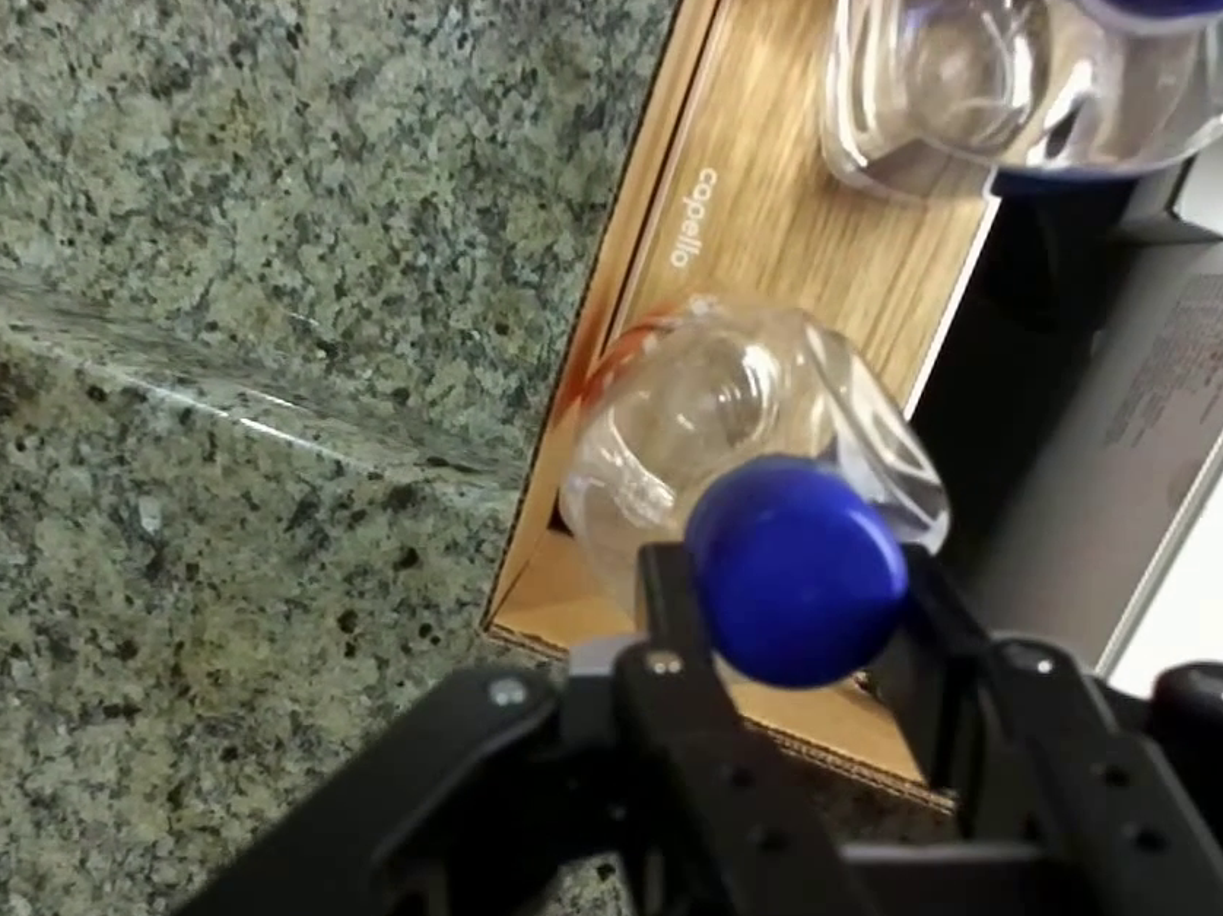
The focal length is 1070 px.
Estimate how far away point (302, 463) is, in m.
0.398
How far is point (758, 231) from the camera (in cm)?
31.5
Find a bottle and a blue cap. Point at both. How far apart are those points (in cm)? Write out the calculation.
Bottle: pixel (1082, 85), depth ~ 18.7 cm
Blue cap: pixel (797, 556), depth ~ 15.3 cm
Gap across the image ~ 9.9 cm
Depth gap = 18.7 - 15.3 = 3.4 cm
Distance = sqrt(gap across the image**2 + depth gap**2) = sqrt(9.9**2 + 3.4**2) = 10.5 cm
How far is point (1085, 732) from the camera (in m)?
0.108
